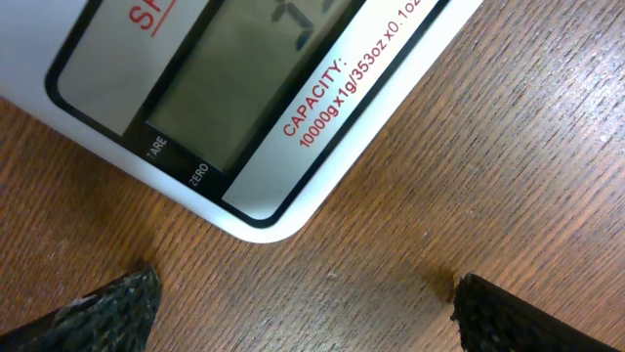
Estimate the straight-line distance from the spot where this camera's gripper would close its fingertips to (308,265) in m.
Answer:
0.007

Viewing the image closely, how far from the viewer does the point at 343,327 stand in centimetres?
10.2

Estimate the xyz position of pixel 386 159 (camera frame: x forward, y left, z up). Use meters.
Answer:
(0.090, -0.021, 0.005)

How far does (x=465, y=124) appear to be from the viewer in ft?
0.29

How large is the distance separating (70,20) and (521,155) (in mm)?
113

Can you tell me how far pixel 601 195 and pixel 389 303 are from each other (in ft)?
0.23

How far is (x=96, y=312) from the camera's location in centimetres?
6.8

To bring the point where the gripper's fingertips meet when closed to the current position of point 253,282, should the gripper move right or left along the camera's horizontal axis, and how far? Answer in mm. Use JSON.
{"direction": "left", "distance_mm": 17}

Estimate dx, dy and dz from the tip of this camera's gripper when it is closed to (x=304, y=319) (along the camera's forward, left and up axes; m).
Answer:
(0.006, 0.002, -0.012)

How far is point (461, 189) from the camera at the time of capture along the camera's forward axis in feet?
0.30

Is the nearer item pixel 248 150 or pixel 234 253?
pixel 248 150

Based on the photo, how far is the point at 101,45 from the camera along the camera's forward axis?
61 millimetres

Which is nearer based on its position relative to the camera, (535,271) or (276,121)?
(276,121)

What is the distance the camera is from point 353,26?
0.219 ft

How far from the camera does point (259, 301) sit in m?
0.10

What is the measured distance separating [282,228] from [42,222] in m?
0.07

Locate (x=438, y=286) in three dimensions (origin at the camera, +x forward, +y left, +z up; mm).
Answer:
(99, -40, -34)

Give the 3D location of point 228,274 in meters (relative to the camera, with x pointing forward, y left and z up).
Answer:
(0.097, 0.026, -0.030)

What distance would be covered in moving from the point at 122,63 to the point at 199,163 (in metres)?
0.03

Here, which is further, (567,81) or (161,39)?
(567,81)

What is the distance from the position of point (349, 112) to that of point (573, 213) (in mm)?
79

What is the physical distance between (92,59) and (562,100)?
116 millimetres

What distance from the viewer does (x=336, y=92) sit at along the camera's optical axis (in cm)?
7.0

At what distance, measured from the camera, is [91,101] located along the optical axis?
64mm
